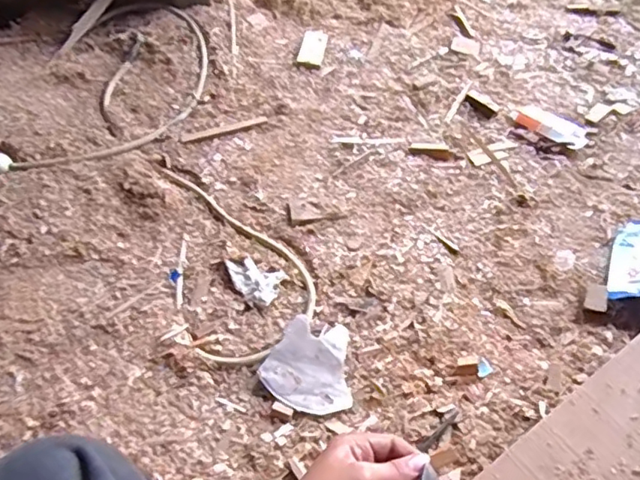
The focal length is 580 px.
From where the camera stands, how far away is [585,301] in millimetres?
778

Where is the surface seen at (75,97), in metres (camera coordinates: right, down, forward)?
(-0.435, -0.254, 1.069)

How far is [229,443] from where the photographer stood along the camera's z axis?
2.310ft

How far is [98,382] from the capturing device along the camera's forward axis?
0.759 m

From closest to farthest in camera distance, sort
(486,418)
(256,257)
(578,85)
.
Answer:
(486,418) → (256,257) → (578,85)

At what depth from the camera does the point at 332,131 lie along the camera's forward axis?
1.045m

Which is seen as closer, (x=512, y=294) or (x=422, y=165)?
(x=512, y=294)

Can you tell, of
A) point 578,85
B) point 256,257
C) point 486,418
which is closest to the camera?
point 486,418

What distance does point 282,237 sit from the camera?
2.959ft

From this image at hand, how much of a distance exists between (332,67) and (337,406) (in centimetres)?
69.6

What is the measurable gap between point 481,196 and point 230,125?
0.458 meters

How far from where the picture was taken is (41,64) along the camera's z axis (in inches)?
45.62

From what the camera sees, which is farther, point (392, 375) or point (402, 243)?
point (402, 243)

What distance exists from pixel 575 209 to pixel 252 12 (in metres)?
0.791

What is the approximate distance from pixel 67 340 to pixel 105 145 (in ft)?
1.169

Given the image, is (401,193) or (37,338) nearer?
(37,338)

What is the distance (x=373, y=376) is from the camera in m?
0.750

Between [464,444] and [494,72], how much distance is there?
765 millimetres

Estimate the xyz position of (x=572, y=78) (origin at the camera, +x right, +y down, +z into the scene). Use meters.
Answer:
(0.507, -0.325, 1.140)

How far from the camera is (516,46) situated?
120.6 centimetres

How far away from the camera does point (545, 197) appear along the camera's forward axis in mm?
937

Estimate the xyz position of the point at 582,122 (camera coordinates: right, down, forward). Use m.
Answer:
(0.481, -0.215, 1.037)

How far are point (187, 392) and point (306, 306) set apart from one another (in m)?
0.191
